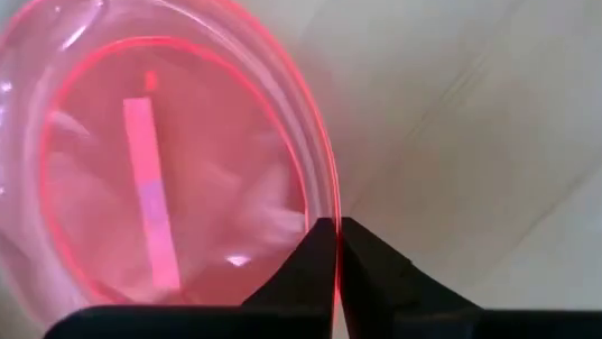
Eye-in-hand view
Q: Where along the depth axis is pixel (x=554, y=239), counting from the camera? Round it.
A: The depth is 11 cm.
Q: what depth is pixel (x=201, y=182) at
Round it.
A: The camera is 13 cm from pixel (x=201, y=182).
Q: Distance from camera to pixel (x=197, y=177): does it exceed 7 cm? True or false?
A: true
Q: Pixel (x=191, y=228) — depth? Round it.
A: The camera is 14 cm from pixel (x=191, y=228).
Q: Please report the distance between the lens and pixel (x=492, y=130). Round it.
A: About 11 cm.
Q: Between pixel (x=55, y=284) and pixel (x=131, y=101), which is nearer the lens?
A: Pretty sure it's pixel (x=131, y=101).
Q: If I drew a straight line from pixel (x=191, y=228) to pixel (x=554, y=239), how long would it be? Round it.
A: Best guess: 12 cm.
